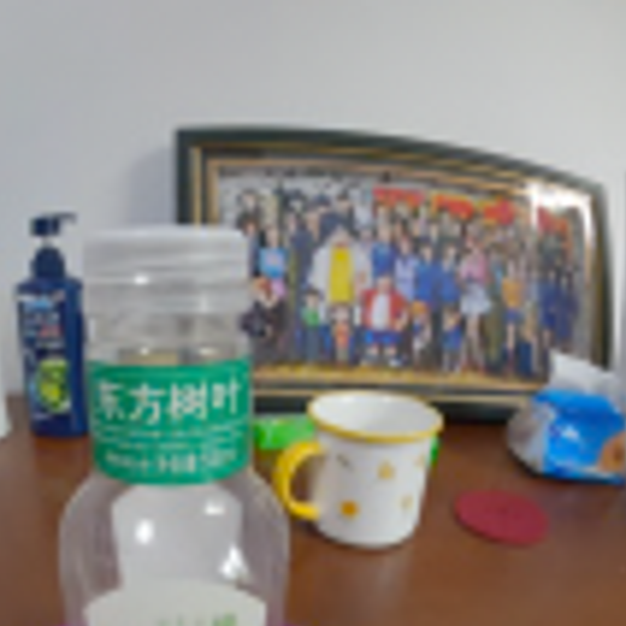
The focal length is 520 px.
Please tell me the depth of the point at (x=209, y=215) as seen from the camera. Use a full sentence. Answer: The point at (x=209, y=215) appears at a camera distance of 0.590 m.
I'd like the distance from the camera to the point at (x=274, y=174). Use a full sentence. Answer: The z-distance from the camera to the point at (x=274, y=174) is 0.617 m.
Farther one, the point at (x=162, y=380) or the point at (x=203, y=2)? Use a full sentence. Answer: Of the two, the point at (x=162, y=380) and the point at (x=203, y=2), the farther is the point at (x=203, y=2).
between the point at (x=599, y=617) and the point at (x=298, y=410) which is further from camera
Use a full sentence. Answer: Out of the point at (x=599, y=617) and the point at (x=298, y=410), the one further from the camera is the point at (x=298, y=410).
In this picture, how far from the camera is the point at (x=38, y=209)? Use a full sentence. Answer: The point at (x=38, y=209) appears at a camera distance of 0.613 m.
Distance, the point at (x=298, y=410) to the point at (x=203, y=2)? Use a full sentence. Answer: The distance separating the point at (x=298, y=410) and the point at (x=203, y=2) is roughly 0.565 m.
